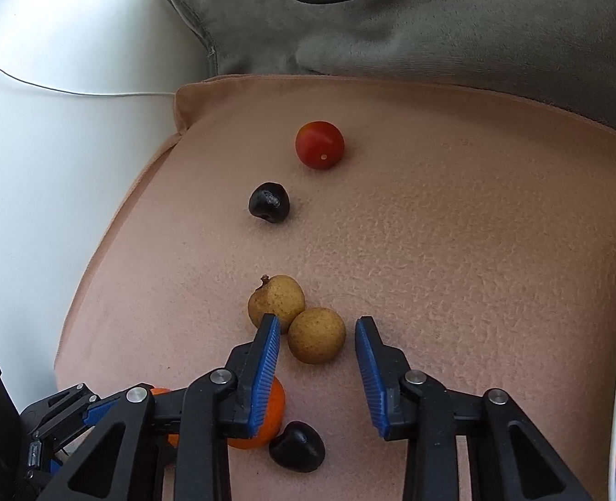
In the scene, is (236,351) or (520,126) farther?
(520,126)

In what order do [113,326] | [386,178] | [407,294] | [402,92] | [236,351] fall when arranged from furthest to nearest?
[113,326] → [402,92] → [386,178] → [407,294] → [236,351]

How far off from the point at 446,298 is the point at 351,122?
0.137 metres

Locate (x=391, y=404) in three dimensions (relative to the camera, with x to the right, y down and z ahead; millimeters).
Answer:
(23, 43, 69)

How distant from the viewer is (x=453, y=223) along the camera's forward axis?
0.410 feet

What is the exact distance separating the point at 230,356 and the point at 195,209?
0.517ft

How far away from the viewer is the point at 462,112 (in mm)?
146

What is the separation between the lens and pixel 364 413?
106 millimetres

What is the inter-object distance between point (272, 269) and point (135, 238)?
0.177 metres

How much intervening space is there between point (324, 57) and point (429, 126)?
0.109 meters

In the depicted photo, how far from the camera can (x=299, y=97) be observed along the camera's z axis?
22.3cm

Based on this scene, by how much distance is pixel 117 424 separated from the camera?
0.171 ft

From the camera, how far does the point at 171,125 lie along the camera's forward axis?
29.2cm

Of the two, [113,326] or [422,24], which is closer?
[422,24]

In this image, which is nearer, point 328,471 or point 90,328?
point 328,471

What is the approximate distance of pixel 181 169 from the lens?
26.1 centimetres

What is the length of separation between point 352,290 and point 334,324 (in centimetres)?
2.3

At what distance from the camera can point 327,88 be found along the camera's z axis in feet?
0.690

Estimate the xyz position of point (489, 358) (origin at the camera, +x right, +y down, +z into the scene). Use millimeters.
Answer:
(75, 45, 93)

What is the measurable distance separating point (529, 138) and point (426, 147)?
0.068m

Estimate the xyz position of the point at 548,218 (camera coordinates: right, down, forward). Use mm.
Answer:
(119, -16, 101)

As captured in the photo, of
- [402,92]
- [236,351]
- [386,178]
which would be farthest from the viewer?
[402,92]

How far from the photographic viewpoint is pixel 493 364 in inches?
3.58
